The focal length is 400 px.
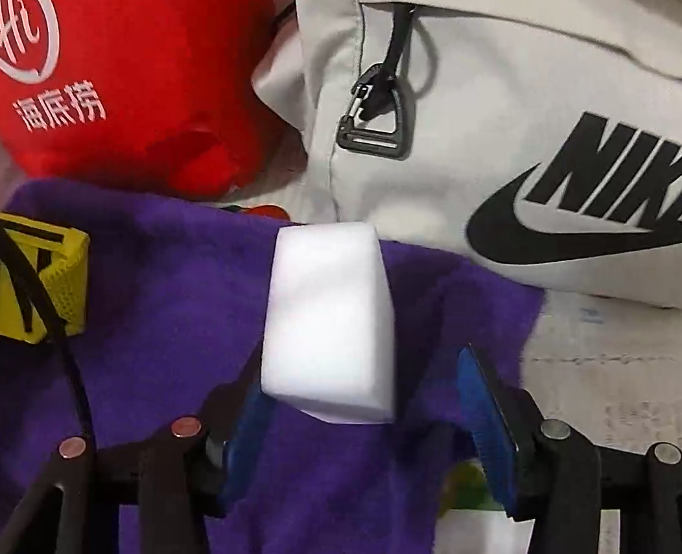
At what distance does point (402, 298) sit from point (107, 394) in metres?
0.160

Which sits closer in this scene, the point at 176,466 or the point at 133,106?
the point at 176,466

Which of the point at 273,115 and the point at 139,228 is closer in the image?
the point at 139,228

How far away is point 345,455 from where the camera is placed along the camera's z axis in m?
0.156

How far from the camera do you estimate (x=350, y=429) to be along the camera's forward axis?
0.531 feet

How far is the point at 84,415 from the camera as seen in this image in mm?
167

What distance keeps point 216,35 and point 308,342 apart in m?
0.165

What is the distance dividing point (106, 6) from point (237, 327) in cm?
17.1

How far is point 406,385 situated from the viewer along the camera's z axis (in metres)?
0.147

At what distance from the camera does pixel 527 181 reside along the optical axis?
14.0 cm

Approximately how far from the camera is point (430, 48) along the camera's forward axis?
0.435 feet

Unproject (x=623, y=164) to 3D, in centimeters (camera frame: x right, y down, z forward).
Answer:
(11.0, -4.3, 12.4)

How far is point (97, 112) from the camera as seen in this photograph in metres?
0.187

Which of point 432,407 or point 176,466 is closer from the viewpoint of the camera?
point 176,466

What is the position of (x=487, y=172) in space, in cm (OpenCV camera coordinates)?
(5.7, -4.0, 14.4)

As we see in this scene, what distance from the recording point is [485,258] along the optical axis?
16.9cm

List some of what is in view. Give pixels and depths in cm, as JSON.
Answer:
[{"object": "pale backpack", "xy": [557, 69], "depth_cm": 11.5}, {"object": "white foam block", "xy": [330, 321], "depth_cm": 10.1}]

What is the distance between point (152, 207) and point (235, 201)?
2.34 inches
